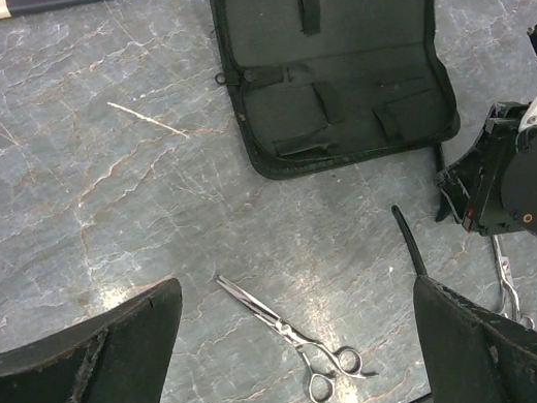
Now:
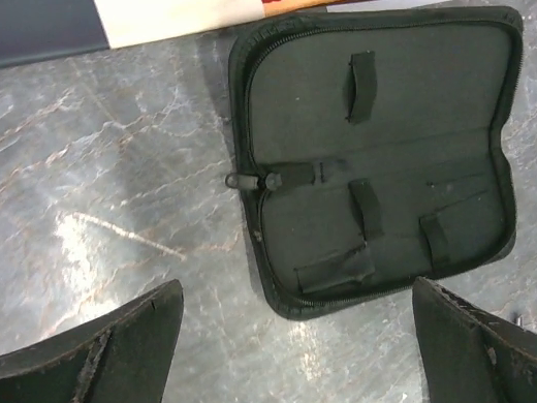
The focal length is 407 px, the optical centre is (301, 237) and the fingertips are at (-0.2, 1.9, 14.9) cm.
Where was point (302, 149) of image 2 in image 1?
[270, 55]
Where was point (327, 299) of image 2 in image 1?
[302, 164]
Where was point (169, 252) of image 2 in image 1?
[177, 132]
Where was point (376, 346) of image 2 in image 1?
[356, 219]
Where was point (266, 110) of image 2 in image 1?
[239, 24]
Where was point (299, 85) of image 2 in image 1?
[261, 4]
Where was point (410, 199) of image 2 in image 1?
[364, 95]
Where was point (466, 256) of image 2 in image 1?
[417, 136]
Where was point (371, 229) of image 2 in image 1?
[333, 115]
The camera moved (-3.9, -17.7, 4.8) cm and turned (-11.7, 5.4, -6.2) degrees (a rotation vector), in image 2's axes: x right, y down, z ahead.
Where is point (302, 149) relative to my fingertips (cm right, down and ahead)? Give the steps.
Match in image 1: (270, 55)
Lens distortion: small
With the camera's turn undone = (270, 55) rotated by (11.7, -5.4, 6.2) degrees = (252, -64)
Disparity in y = -64 - 149 = -213 px
Pixels from centre = -64 - 237 = -301 px
Depth = (focal length × move down - pixels from centre × move ahead) / disparity = (407 × (-17.7) - (-301) × 4.8) / (-213) = (-7203.9 - (-1444.8)) / (-213) = -5759.1 / (-213) = 27.0 cm
Right of the camera = (x - centre x) × depth / focal length = (302 - 301) × 27.0 / 407 = 0.1 cm
Down from the camera = (y - centre y) × depth / focal length = (149 - 237) × 27.0 / 407 = -5.8 cm
From the fingertips = (right, down, depth) - fingertips = (0.1, -5.8, 27.0) - (-0.2, 1.9, 14.9) = (0.3, -7.7, 12.1) cm
Between the fingers? no
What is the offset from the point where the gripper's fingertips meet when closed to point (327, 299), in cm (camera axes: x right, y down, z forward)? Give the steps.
Match in image 1: (302, 164)
Lens distortion: small
With the camera's turn undone = (302, 164) rotated by (11.7, -5.4, 6.2) degrees = (275, 72)
Disparity in y = 72 - 299 = -227 px
Pixels from centre = 72 - 237 = -165 px
Depth = (focal length × move down - pixels from centre × move ahead) / disparity = (407 × (-17.7) - (-165) × 4.8) / (-227) = (-7203.9 - (-792)) / (-227) = -6411.9 / (-227) = 28.2 cm
Right of the camera = (x - centre x) × depth / focal length = (327 - 301) × 28.2 / 407 = 1.8 cm
Down from the camera = (y - centre y) × depth / focal length = (299 - 237) × 28.2 / 407 = 4.3 cm
From the fingertips = (right, down, depth) - fingertips = (1.8, 4.3, 28.2) - (-0.2, 1.9, 14.9) = (2.0, 2.4, 13.3) cm
Between the fingers? no
